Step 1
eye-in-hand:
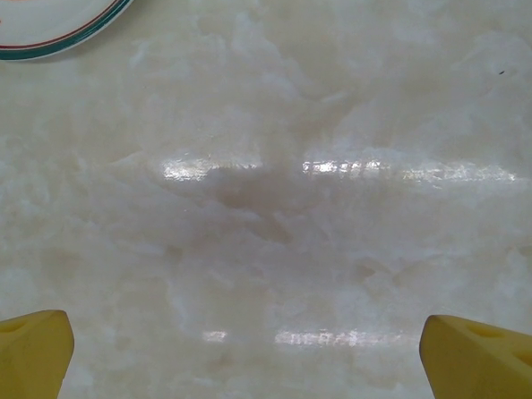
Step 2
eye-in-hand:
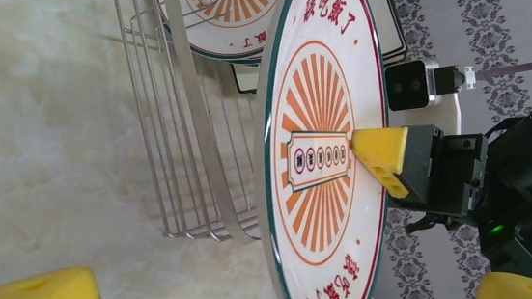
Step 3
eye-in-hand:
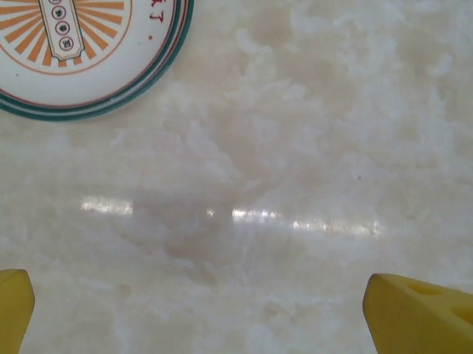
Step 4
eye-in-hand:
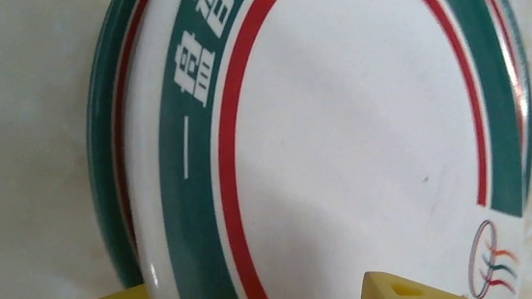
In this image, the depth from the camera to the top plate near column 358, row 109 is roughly 4.9 inches.
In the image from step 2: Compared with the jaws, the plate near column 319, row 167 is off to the right.
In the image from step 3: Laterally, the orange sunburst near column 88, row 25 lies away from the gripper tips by 3.4 inches left.
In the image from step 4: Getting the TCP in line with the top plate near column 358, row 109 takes 0.9 inches right and 1.1 inches up.
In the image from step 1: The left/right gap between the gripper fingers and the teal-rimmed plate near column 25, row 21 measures 5.2 inches left.
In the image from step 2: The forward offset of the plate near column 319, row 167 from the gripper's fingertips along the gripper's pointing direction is 4.7 inches.
